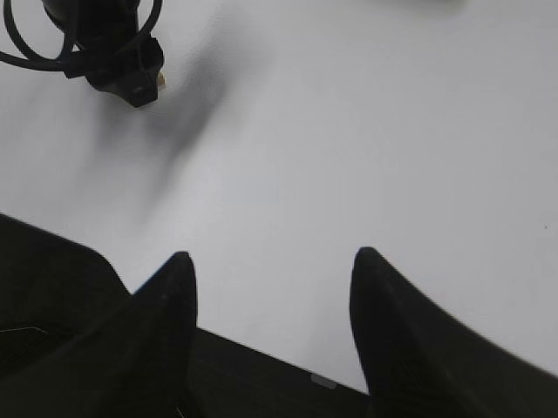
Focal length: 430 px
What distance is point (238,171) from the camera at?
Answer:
349 mm
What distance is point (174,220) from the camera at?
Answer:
330 mm
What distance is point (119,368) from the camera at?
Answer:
67 mm
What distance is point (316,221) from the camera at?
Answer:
339 mm
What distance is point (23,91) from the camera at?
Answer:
359 mm
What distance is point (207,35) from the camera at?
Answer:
396 mm
